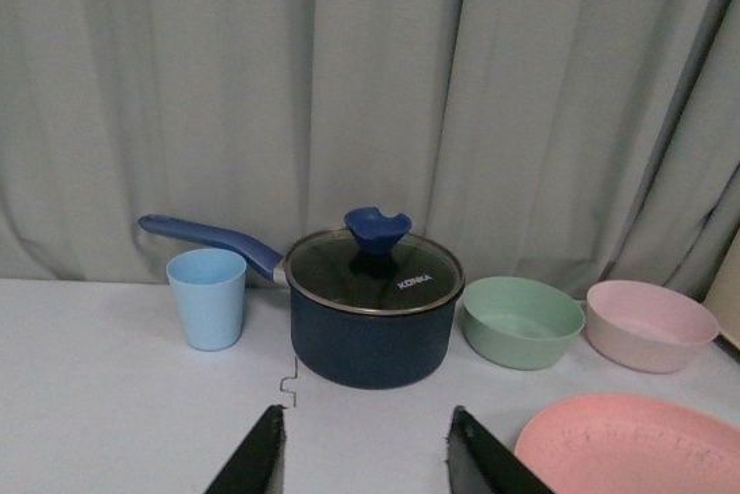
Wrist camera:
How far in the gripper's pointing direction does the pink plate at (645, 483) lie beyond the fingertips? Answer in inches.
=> 7.8 in
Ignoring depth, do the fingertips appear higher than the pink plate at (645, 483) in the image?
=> yes
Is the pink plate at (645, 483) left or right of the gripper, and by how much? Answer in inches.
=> right by 9.7 in
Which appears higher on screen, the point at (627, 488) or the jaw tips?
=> the jaw tips
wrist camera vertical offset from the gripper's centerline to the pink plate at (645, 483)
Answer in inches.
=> down by 9.9 in
